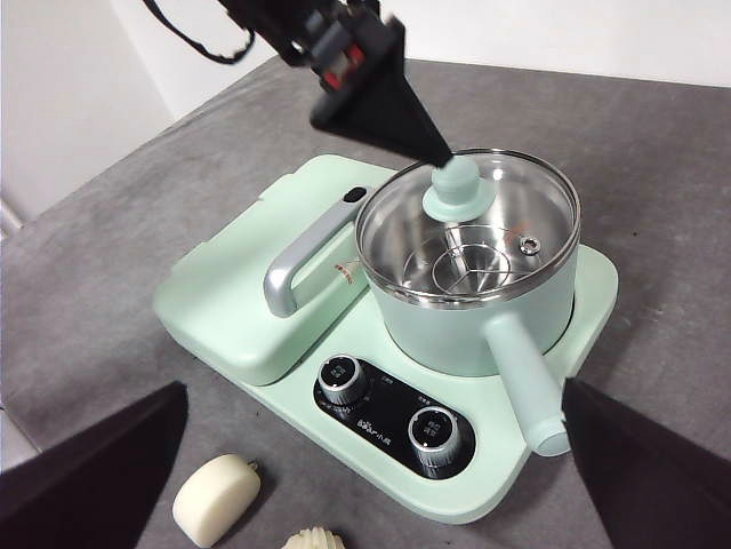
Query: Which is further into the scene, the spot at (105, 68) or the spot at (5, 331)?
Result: My answer is the spot at (105, 68).
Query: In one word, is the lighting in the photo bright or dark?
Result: Bright
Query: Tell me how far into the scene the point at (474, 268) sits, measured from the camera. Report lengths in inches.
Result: About 14.7in.
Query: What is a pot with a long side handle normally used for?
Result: Cooking or heating food
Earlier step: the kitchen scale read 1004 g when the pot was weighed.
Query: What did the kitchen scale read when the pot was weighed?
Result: The kitchen scale read 1004 g.
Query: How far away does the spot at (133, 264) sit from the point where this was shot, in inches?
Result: Looks like 26.4in.
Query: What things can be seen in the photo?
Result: A pale green cooking appliance with a lidded pot, a closed cover with a handle and two knobs, two cream-coloured items, and a black gripper are in view on a grey surface.
